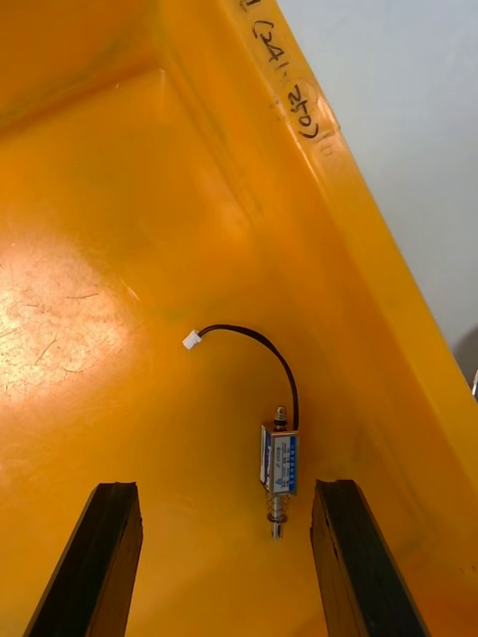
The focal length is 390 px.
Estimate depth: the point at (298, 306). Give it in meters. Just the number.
0.189

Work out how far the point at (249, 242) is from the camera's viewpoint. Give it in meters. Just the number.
0.185

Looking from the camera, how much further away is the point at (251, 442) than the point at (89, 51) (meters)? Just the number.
0.034

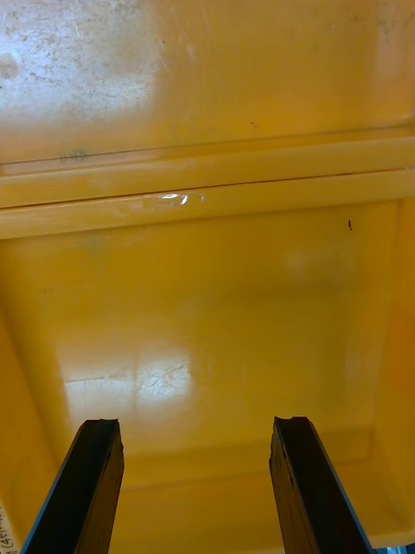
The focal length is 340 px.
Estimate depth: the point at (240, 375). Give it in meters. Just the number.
0.289

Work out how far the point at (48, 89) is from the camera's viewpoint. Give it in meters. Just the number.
0.206

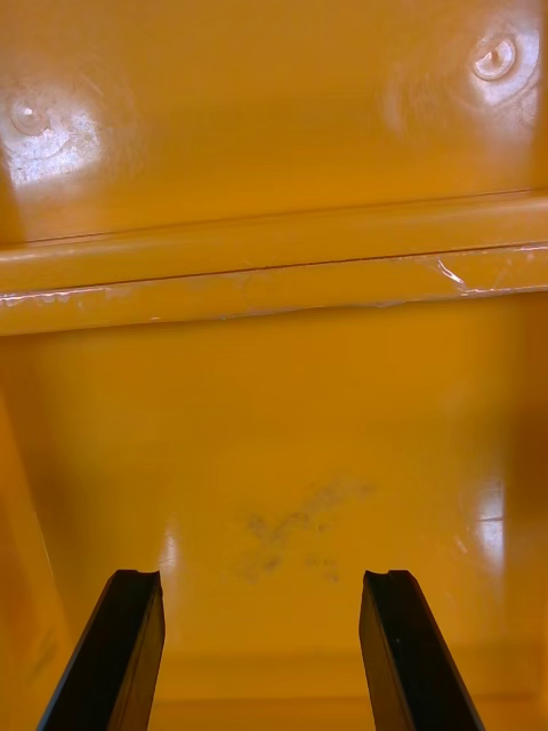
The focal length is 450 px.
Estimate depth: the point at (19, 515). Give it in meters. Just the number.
0.257

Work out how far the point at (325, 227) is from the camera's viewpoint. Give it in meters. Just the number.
0.152

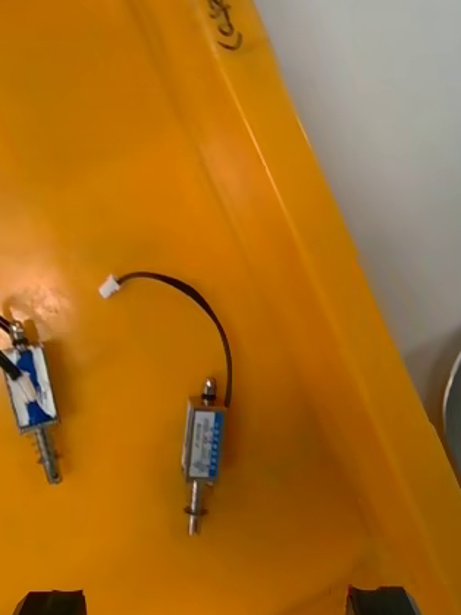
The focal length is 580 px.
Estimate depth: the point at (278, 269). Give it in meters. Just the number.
0.201

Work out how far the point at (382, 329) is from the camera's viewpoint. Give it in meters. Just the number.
0.169

